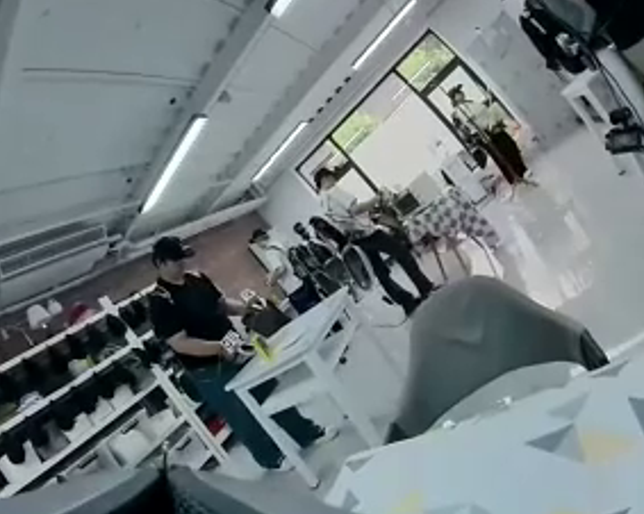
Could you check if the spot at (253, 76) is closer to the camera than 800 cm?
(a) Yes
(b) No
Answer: a
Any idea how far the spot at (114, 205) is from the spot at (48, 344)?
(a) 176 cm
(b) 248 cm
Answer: a
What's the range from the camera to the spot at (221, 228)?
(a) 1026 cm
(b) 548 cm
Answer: b
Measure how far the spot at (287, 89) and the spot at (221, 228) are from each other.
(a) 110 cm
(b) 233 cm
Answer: b
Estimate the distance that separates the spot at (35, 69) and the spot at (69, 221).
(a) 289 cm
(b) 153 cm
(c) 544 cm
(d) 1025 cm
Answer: b
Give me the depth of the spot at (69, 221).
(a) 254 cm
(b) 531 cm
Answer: a
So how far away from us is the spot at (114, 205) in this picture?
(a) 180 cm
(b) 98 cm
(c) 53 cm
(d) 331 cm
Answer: d
